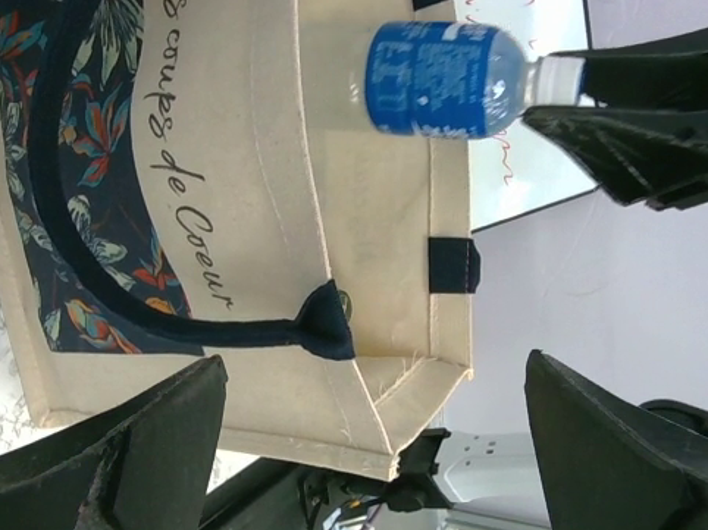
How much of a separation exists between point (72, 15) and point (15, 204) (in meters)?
0.156

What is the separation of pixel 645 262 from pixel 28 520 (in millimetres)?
847

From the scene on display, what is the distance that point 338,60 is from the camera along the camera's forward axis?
389 millimetres

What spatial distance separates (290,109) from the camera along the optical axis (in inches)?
8.54

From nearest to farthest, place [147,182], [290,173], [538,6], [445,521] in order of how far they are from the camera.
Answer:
[290,173] < [147,182] < [538,6] < [445,521]

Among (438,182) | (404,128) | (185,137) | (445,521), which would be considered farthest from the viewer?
(445,521)

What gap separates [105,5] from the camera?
290 millimetres

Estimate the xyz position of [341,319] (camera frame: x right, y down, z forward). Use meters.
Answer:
(-0.005, 0.022, 0.232)

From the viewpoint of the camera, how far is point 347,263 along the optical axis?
1.332 feet

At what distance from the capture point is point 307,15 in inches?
15.09

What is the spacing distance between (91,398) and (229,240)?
0.613 feet

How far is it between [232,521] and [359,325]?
0.912 feet

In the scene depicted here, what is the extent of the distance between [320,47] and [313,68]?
1.5 cm

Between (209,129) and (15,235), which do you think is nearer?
(209,129)

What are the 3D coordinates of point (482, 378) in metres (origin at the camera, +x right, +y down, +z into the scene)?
(0.214, 0.188, 0.941)

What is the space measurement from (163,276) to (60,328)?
4.26 inches

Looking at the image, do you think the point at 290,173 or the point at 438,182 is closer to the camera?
the point at 290,173

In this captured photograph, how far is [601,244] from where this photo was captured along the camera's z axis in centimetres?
80.9

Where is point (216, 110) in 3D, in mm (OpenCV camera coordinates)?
(-56, -63, 239)

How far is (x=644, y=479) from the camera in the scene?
0.078 m

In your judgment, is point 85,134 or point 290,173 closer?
point 290,173

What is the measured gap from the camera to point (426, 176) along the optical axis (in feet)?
1.274

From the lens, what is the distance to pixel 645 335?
804mm
